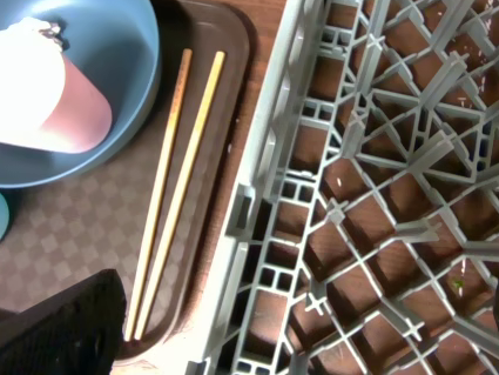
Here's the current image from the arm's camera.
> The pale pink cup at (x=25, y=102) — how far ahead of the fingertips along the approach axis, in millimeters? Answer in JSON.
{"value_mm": 158}
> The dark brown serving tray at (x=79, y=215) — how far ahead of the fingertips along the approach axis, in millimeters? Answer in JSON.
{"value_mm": 192}
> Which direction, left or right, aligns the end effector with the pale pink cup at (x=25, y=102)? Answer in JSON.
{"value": "left"}
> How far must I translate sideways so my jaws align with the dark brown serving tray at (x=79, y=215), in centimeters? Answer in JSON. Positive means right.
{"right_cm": -18}
